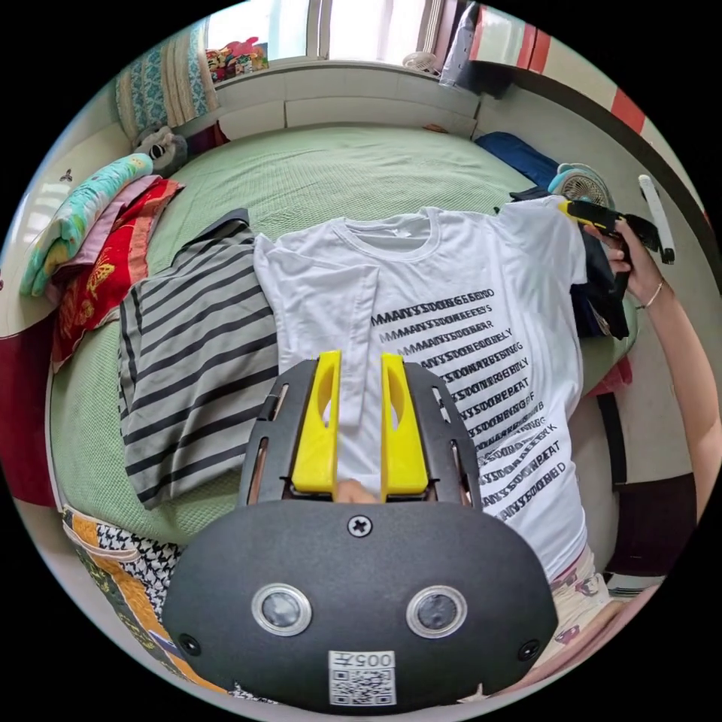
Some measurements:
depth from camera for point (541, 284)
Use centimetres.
Roughly 29.4 cm from the viewpoint.

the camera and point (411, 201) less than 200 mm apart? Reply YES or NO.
NO.

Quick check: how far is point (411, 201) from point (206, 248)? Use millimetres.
That's roughly 422 mm.

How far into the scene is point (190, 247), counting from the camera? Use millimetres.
253 mm from the camera.

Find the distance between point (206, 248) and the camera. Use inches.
Looks like 10.1 in.

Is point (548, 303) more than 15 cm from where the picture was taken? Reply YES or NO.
YES.

